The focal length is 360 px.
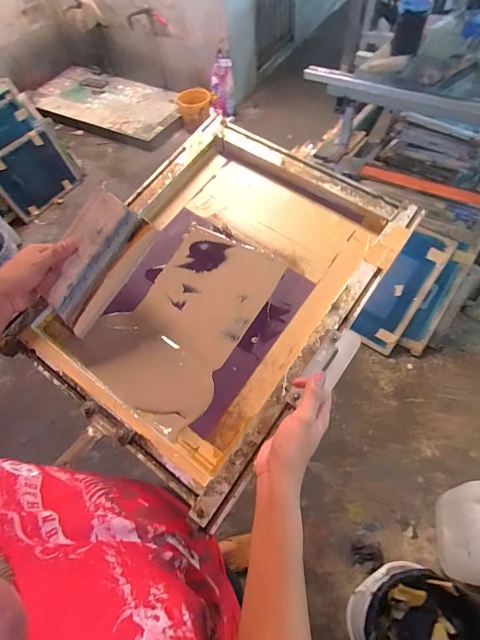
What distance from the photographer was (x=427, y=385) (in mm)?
1522

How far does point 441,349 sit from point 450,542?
2.552 feet

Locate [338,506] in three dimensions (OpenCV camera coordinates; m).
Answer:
(0.356, 0.675, 1.295)

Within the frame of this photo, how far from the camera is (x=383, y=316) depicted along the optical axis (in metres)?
1.549

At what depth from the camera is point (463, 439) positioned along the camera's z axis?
1.392 meters

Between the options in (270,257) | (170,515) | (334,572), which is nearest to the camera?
(170,515)

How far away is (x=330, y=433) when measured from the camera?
1.451 meters

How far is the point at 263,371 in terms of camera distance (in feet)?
1.666

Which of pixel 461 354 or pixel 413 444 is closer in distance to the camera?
pixel 413 444

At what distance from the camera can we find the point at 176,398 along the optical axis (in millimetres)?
502

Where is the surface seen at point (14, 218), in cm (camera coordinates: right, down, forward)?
(-127.8, -57.5, 203.0)

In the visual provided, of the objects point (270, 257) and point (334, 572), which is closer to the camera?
point (270, 257)

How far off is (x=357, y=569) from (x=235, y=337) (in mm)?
1108

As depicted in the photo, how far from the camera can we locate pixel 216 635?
1.276ft

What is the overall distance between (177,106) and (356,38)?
1.339 meters

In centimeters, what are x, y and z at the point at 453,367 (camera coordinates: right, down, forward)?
(92.2, 20.4, 155.0)

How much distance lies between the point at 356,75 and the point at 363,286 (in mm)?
1189

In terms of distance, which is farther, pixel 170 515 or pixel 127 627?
pixel 170 515

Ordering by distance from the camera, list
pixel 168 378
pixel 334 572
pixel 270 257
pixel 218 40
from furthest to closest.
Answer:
pixel 218 40 > pixel 334 572 > pixel 270 257 > pixel 168 378

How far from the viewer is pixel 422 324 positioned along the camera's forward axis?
1528 mm

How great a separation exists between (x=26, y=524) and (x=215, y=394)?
0.893ft

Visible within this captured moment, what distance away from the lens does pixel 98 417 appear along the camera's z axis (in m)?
0.466

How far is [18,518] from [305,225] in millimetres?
526
